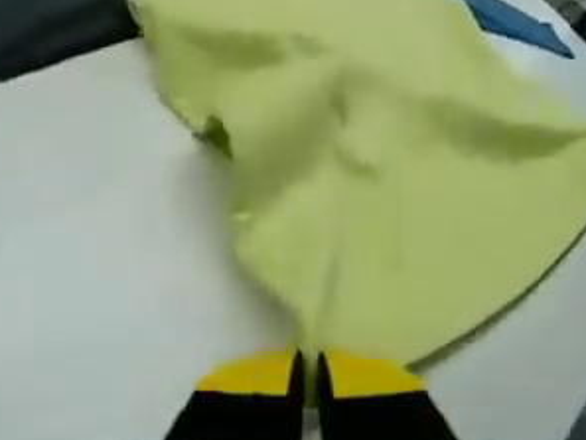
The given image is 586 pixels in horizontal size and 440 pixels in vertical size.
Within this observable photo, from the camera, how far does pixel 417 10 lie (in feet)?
1.086

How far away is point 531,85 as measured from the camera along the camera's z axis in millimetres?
347

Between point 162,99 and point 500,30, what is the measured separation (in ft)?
1.357

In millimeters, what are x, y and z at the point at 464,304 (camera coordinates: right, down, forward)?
(78, 40, 178)

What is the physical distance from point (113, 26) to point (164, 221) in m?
0.120

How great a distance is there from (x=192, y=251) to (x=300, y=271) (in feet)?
0.138

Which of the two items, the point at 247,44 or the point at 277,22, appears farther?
the point at 277,22

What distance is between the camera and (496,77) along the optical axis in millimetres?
311

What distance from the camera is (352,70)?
224 millimetres

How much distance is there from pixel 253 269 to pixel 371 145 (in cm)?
9.5

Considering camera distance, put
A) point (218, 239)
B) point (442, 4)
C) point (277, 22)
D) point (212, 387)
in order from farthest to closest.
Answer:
point (442, 4) > point (277, 22) > point (218, 239) > point (212, 387)

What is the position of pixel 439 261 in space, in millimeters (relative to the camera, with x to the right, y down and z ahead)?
(67, 20, 185)

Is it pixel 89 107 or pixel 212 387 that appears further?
pixel 89 107

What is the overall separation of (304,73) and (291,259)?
0.096 metres

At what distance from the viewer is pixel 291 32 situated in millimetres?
215

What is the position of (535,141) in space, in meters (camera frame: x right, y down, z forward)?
(0.180, -0.055, 0.268)

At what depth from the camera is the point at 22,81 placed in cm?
16.2

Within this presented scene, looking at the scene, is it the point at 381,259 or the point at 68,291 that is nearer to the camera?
the point at 68,291

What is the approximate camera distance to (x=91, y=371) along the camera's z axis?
121 mm

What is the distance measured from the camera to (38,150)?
0.150 m

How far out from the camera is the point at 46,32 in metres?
0.176

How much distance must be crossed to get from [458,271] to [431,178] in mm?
54

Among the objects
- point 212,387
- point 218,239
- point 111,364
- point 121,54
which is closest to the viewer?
point 212,387
